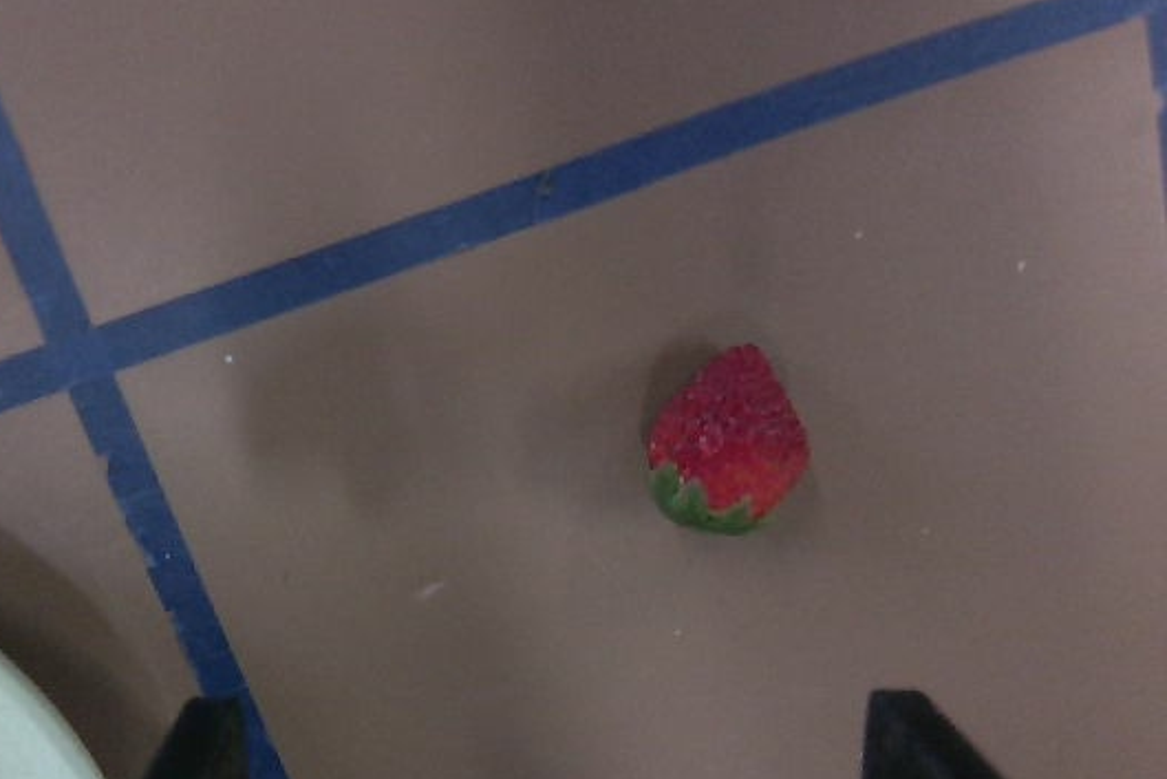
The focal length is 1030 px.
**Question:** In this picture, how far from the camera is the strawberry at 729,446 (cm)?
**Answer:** Depth: 20.4 cm.

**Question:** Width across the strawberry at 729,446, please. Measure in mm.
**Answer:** Best guess: 34 mm.

